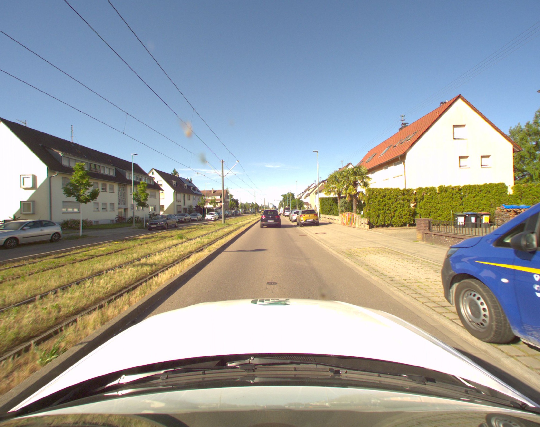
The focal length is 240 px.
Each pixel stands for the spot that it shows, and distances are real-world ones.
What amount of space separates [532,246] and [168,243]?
11.4 m

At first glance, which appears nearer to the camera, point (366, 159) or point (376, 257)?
point (376, 257)

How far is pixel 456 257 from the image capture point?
3.05 m

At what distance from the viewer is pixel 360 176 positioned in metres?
20.6

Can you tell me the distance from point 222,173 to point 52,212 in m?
18.1

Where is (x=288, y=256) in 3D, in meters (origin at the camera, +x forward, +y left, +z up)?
(7.97, -0.61, -1.41)

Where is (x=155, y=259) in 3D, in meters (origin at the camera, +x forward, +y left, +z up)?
(7.35, 3.57, -1.40)

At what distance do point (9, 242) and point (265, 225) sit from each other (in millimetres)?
15579

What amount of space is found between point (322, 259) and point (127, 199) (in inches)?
1518

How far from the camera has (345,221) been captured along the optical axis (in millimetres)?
19657

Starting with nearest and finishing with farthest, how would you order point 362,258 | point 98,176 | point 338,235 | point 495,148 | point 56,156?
point 362,258 → point 338,235 → point 495,148 → point 56,156 → point 98,176

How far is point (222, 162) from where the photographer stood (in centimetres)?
2608

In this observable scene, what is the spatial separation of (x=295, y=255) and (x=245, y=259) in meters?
1.72

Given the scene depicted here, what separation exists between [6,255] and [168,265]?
8.19m

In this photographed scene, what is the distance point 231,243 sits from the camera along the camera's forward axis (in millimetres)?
10902

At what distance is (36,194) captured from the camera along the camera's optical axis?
23.8 m

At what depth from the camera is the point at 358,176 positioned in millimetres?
20639

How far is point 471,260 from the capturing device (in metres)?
2.79

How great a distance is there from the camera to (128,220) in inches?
1284

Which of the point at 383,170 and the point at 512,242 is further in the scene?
the point at 383,170

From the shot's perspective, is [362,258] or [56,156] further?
[56,156]

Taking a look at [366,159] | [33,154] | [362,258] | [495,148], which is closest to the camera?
[362,258]

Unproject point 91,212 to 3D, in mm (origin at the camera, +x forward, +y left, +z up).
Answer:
(29716, 22650, 78)
